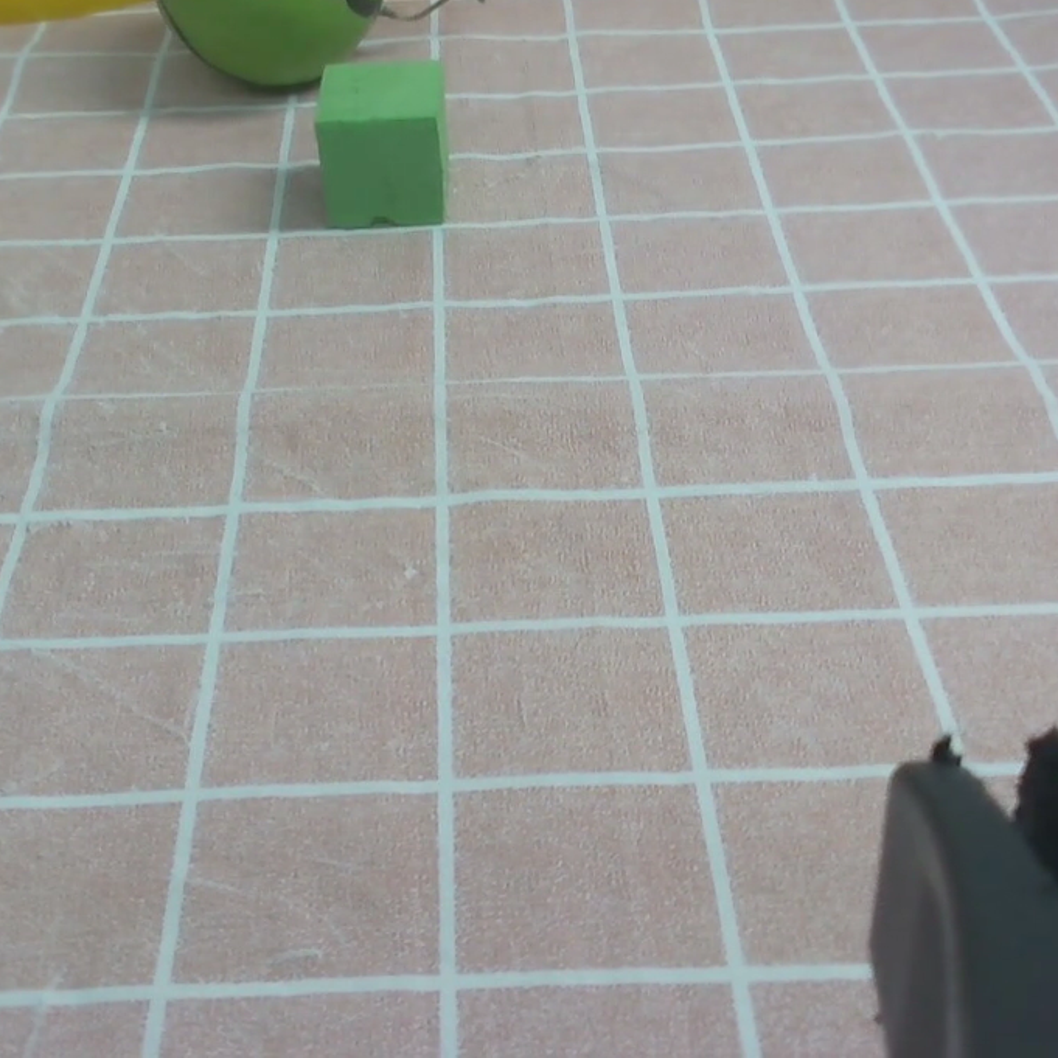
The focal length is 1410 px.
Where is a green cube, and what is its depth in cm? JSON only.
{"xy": [381, 143], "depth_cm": 40.1}
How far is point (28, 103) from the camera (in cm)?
48.8
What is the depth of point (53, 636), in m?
0.306
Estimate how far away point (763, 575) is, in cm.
31.1
